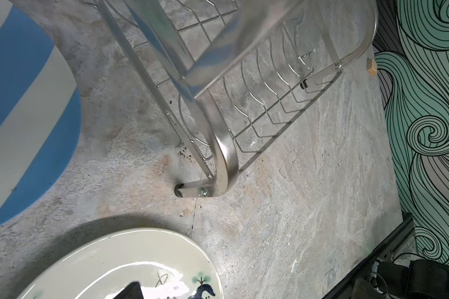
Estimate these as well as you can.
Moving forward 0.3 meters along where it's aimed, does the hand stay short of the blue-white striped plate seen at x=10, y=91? No.
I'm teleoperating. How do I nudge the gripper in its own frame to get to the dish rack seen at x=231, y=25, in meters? left 0.00, up 0.10 and forward 0.03
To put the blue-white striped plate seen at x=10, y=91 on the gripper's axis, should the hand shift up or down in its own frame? up
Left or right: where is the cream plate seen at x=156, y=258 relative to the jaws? left
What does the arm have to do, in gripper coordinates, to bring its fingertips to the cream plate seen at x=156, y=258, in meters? left 0.10, down 0.10 and forward 0.11
